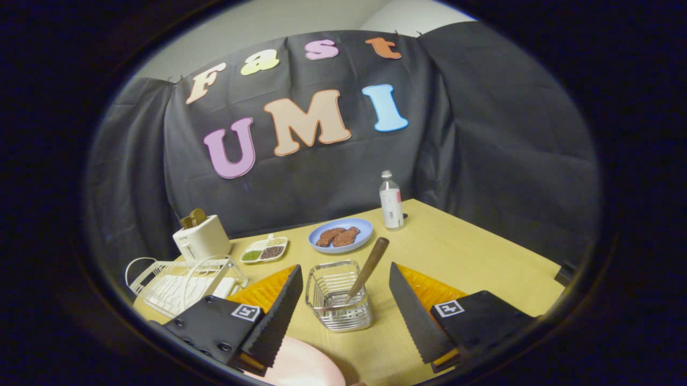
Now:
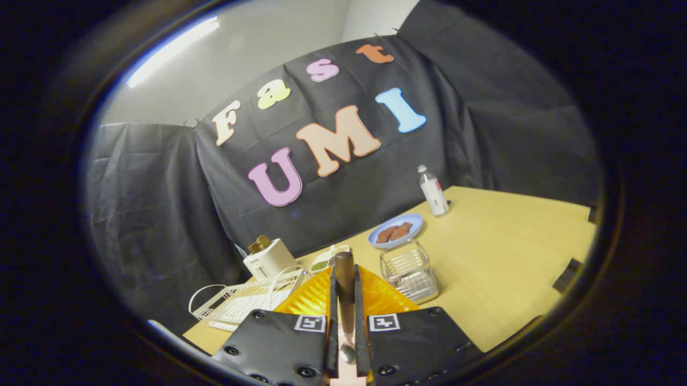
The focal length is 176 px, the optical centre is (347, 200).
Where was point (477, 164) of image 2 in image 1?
[445, 183]
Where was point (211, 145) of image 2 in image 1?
[181, 102]
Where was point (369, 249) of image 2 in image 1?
[308, 248]
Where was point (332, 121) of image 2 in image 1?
[307, 101]
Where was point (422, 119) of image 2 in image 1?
[403, 122]
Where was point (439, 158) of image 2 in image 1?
[408, 167]
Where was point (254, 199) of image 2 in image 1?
[203, 166]
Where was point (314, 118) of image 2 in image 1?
[290, 94]
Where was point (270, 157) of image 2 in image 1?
[230, 125]
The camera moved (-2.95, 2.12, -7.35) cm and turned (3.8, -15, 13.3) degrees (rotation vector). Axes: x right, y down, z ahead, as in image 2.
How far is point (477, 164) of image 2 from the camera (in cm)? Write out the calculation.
Match in image 1: (445, 183)
Lens distortion: too large to triangulate
Estimated depth ≈ 72.8 cm
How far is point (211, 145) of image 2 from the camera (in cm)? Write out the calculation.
Match in image 1: (181, 102)
Lens distortion: too large to triangulate
Estimated depth ≈ 88.9 cm
